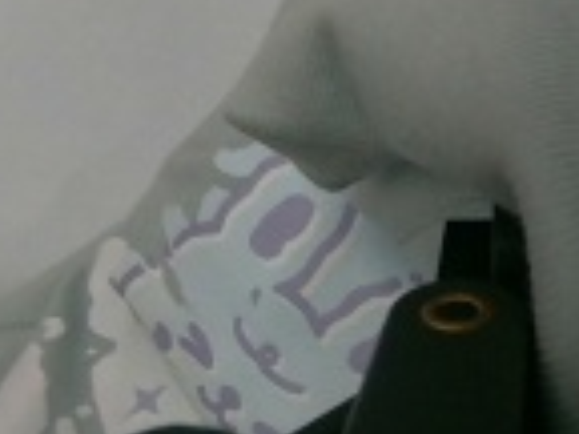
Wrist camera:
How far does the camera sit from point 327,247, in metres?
0.227 m

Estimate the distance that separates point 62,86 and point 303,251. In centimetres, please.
8.3 cm

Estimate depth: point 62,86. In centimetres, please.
25.7 cm

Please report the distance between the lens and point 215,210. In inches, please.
9.3 in

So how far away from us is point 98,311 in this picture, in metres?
0.246 m

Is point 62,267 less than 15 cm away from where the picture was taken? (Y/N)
N

